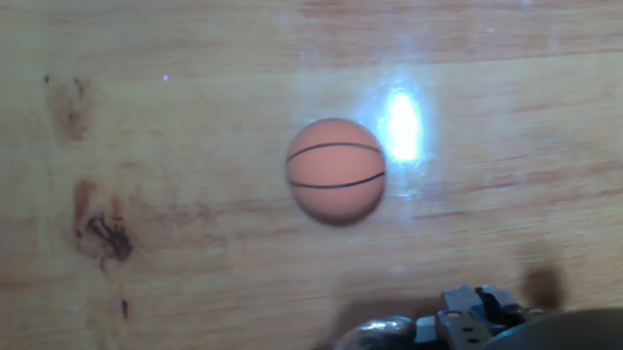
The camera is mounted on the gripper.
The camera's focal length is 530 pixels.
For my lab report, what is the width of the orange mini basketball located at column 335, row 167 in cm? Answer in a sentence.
The span of the orange mini basketball located at column 335, row 167 from edge to edge is 5.5 centimeters.

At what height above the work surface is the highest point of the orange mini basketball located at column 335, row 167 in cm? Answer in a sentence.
Measured up from the work surface, the highest point of the orange mini basketball located at column 335, row 167 is at 5.9 centimeters.

